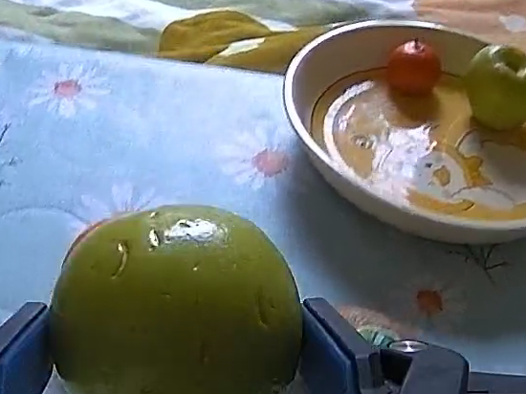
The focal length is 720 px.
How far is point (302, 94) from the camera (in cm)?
42.3
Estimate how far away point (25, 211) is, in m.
0.376
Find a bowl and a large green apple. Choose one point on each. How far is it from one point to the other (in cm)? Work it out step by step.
Bowl: at (413, 163), depth ≈ 40.0 cm
Large green apple: at (174, 310), depth ≈ 12.3 cm
Offset in the image plane ≈ 14.1 cm
Depth offset = 40.0 − 12.3 = 27.7 cm
Straight-line distance = √(offset in the image plane² + depth offset²) = √(14.1² + 27.7²) = 31.1 cm
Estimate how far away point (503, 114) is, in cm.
40.4
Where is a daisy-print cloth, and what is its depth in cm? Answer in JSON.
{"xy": [14, 171], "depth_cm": 39.8}
